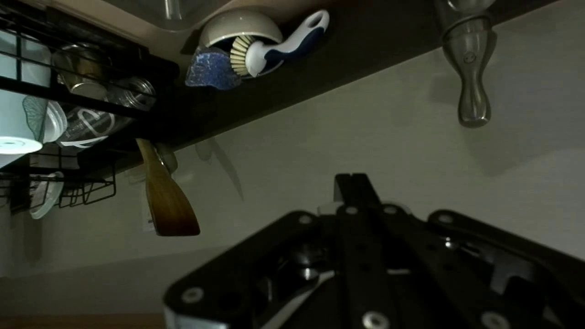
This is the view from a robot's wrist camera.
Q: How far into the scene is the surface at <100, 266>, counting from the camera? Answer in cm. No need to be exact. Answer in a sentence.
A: Looking through the camera, the surface at <100, 266> is about 85 centimetres away.
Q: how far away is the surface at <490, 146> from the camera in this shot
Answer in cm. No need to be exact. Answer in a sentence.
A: By my estimate, the surface at <490, 146> is 41 centimetres from the camera.
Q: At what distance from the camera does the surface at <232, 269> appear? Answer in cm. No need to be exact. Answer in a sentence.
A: From where the picture was taken, the surface at <232, 269> is about 9 centimetres away.
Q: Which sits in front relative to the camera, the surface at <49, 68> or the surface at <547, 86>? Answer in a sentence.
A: Checking the surface at <49, 68> against the surface at <547, 86>, the one with less depth is the surface at <547, 86>.
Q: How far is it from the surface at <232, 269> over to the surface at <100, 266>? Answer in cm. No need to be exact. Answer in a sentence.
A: The estimated distance from the surface at <100, 266> to the surface at <232, 269> is 92 centimetres.
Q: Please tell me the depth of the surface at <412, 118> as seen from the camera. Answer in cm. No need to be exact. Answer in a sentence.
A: The distance between the lens and the surface at <412, 118> is 46 centimetres.
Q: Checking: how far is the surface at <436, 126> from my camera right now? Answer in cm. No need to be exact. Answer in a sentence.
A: From the viewpoint of this photo, the surface at <436, 126> is 44 centimetres away.
